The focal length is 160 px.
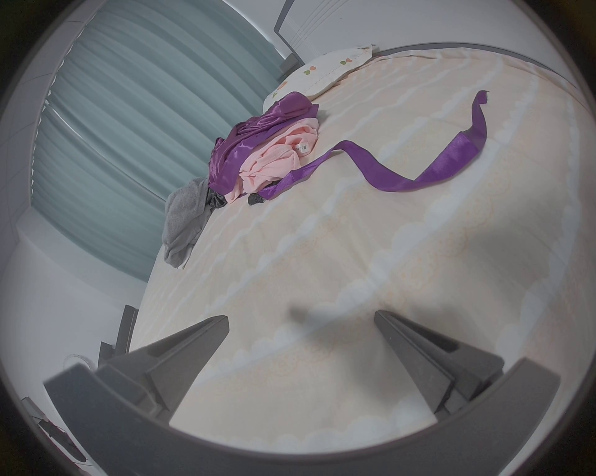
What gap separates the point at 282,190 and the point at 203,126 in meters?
1.434

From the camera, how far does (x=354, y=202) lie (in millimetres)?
129

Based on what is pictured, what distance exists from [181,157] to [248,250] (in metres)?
1.554

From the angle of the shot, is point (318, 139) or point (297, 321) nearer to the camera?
point (297, 321)

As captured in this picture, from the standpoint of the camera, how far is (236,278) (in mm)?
182

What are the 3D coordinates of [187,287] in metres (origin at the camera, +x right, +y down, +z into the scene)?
(-0.221, 0.098, 0.279)

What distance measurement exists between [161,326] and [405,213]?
1.724 ft

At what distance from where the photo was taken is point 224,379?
11.6cm

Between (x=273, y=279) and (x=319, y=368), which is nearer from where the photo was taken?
(x=319, y=368)

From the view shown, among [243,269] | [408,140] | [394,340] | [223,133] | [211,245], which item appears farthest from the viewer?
[223,133]

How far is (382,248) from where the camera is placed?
9.8cm

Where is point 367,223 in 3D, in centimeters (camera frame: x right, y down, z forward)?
(5.3, -1.1, 11.4)

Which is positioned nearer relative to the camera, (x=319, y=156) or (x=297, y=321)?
(x=297, y=321)

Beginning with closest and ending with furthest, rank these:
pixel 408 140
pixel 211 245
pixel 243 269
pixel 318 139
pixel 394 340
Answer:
pixel 394 340, pixel 408 140, pixel 243 269, pixel 318 139, pixel 211 245

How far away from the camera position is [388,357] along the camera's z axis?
6.6 centimetres

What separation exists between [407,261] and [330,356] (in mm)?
74

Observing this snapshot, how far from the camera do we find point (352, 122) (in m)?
0.189

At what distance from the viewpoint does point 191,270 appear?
0.310m

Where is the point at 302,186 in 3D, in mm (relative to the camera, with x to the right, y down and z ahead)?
(7, -63, 187)

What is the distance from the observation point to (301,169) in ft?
0.627

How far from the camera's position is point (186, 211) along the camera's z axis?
37.4 centimetres

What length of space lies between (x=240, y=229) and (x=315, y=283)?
163mm
